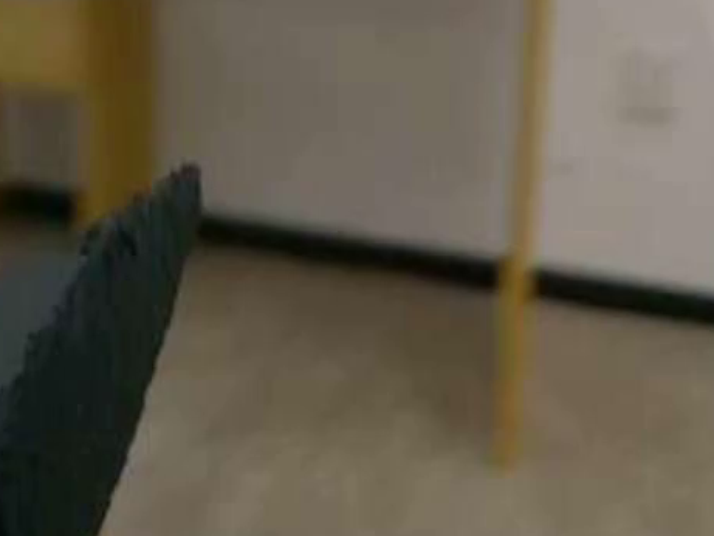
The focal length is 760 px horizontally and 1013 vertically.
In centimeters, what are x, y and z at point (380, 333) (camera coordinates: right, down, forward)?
(4.4, 7.9, 123.9)

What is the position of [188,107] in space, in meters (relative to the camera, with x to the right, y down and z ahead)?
(-0.312, -0.230, 1.459)

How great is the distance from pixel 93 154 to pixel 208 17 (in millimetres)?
283

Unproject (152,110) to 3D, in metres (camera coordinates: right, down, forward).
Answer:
(-0.381, -0.228, 1.476)

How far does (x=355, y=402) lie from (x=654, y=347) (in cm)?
50.7

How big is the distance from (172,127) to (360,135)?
0.37m

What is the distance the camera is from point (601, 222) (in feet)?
4.16

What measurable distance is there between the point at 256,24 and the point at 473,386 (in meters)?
0.65

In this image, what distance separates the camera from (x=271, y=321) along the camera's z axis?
1.26m

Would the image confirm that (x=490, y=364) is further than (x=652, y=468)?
Yes

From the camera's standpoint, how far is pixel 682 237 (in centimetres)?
122.8

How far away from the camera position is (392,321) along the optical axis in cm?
127.0

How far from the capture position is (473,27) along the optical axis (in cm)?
126.7

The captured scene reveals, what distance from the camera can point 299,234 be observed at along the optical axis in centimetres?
144.3

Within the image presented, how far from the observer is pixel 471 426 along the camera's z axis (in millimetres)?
1027

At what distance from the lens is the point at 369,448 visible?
982mm

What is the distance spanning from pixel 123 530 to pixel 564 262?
0.79 m

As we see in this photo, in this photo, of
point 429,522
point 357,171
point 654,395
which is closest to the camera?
point 429,522

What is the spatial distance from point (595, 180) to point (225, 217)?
0.70 m

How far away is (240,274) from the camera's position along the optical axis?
1424mm

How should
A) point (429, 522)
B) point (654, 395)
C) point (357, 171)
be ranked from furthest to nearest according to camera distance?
1. point (357, 171)
2. point (654, 395)
3. point (429, 522)

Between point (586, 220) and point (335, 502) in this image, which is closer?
point (335, 502)

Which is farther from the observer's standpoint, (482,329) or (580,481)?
(482,329)
